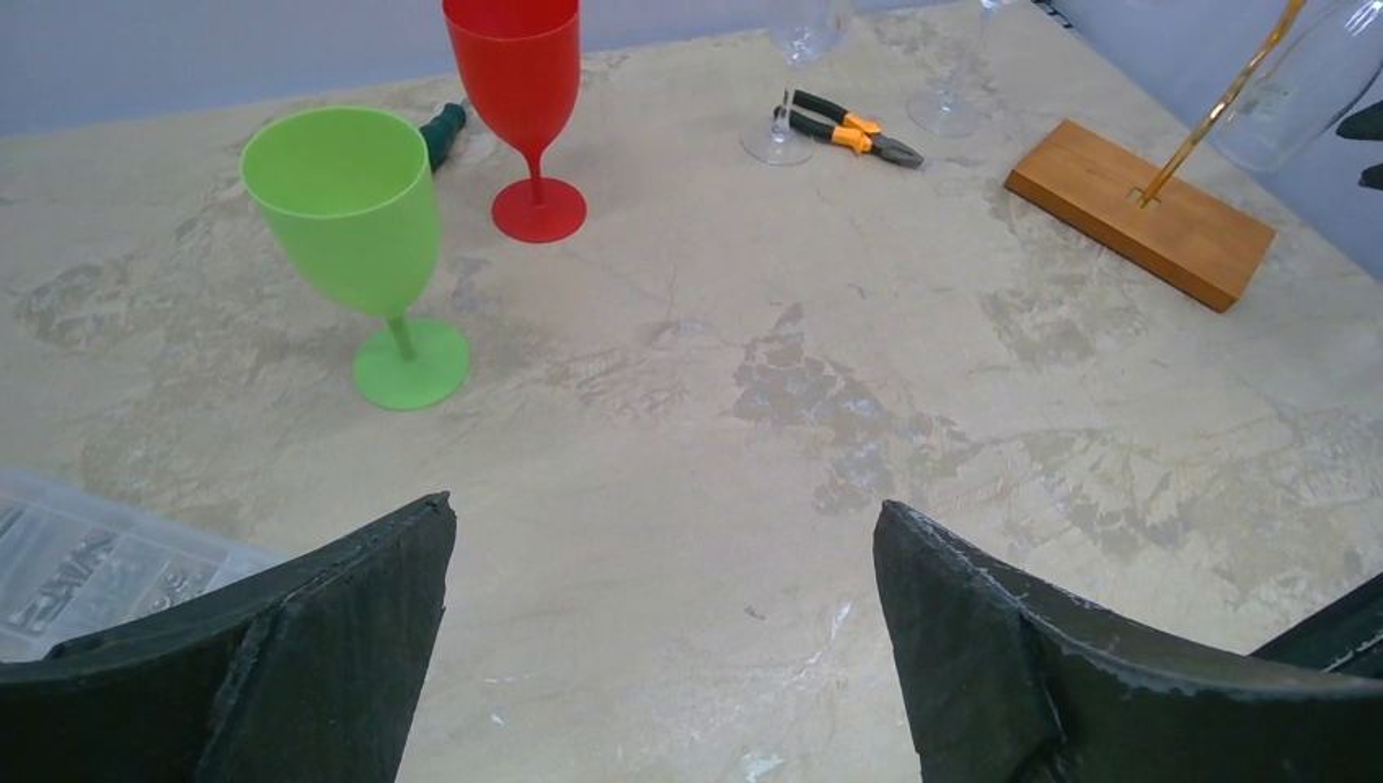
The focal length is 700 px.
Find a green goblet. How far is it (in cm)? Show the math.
Pixel: (333, 163)
Edge pixels: (306, 111), (458, 387)
Size in pixels = √((458 − 306)² + (387 − 111)²) = 315 px
Actual size ≈ 18.1 cm
Distance = focal length × actual size ÷ size in pixels = 700 × 18.1 ÷ 315 = 40.2 cm
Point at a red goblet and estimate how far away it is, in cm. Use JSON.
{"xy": [521, 82], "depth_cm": 42.8}
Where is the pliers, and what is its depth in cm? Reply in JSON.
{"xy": [857, 134], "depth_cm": 63.9}
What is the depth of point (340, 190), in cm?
37.9
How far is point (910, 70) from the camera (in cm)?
73.8
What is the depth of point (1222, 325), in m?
0.57
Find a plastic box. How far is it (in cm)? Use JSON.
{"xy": [103, 563], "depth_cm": 33.7}
